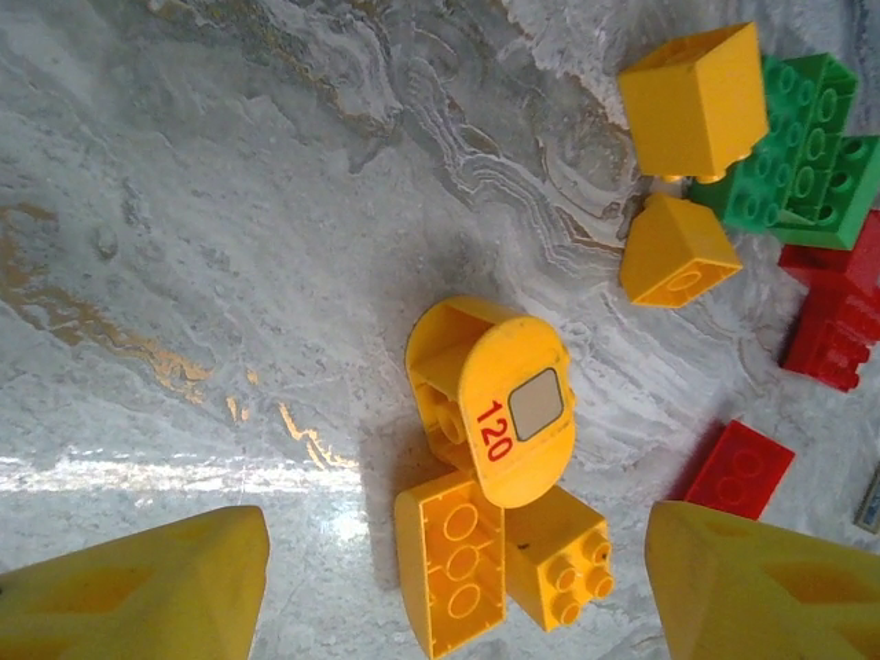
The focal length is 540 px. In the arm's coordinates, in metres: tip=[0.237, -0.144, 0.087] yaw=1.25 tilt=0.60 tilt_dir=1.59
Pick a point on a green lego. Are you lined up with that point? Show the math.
Green lego: pixel (829, 223)
Spot straight below the gripper: (308, 395)
Offset right in the image ≈ 0.231 m
Offset up in the image ≈ 0.043 m
Image right, in the arm's axes = (cos(yaw), sin(yaw)) = (cos(1.25), sin(1.25)) = (0.315, 0.949)
Image up, in the arm's axes = (-sin(yaw), cos(yaw)) = (-0.949, 0.315)
Move = offset right × image right + offset up × image up = 0.231 × (0.315, 0.949) + 0.043 × (-0.949, 0.315) = (0.032, 0.233) m
Target = tip + move = (0.237, -0.144) + (0.032, 0.233) = (0.269, 0.089) m
Distance to move = √(0.032² + 0.233²) = 0.235 m
Lined up (within 0.02 m)? 0.235 ≥ 0.02, so no
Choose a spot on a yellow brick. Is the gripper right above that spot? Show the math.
Yellow brick: pixel (679, 253)
Spot straight below the gripper: (308, 395)
Offset right in the image ≈ 0.128 m
Offset up in the image ≈ 0.035 m
Image right, in the arm's axes = (cos(yaw), sin(yaw)) = (cos(1.25), sin(1.25)) = (0.315, 0.949)
Image up, in the arm's axes = (-sin(yaw), cos(yaw)) = (-0.949, 0.315)
Move = offset right × image right + offset up × image up = 0.128 × (0.315, 0.949) + 0.035 × (-0.949, 0.315) = (0.007, 0.132) m
Target = tip + move = (0.237, -0.144) + (0.007, 0.132) = (0.244, -0.012) m
Distance to move = √(0.007² + 0.132²) = 0.132 m
Lined up (within 0.02 m)? 0.132 ≥ 0.02, so no
